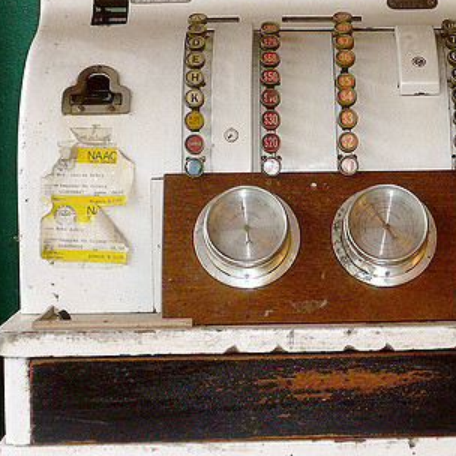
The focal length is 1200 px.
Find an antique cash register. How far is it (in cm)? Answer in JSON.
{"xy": [327, 195], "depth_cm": 83.8}
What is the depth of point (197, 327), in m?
0.795
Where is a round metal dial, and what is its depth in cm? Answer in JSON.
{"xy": [246, 237], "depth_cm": 81.0}
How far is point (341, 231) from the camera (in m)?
0.827
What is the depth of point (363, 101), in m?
0.873
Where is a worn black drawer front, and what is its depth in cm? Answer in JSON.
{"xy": [345, 396], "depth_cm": 80.0}
